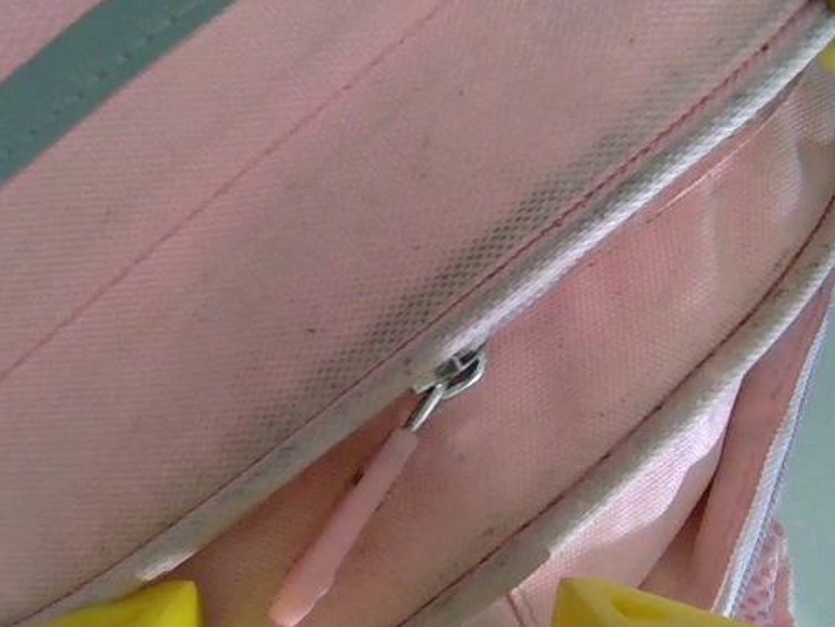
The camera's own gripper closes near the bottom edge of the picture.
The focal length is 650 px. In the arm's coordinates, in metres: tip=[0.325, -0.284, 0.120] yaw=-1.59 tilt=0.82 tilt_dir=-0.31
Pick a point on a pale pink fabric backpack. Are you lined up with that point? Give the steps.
Pale pink fabric backpack: at (185, 236)
Going straight down, the gripper lands at: (379, 609)
Error right in the picture ≈ -0.032 m
Error up in the picture ≈ 0.046 m
Picture right, in the arm's axes = (cos(yaw), sin(yaw)) = (cos(-1.59), sin(-1.59)) = (-0.019, -1.000)
Picture up, in the arm's axes = (-sin(yaw), cos(yaw)) = (1.000, -0.019)
Move = error right * picture right + error up * picture up = -0.032 * (-0.019, -1.000) + 0.046 * (1.000, -0.019) = (0.047, 0.031) m
Goal = tip + move = (0.325, -0.284) + (0.047, 0.031) = (0.372, -0.253) m
Length of the move = sqrt(0.047^2 + 0.031^2) = 0.056 m
Lined up (within 0.02 m)? 0.056 >= 0.02, so no
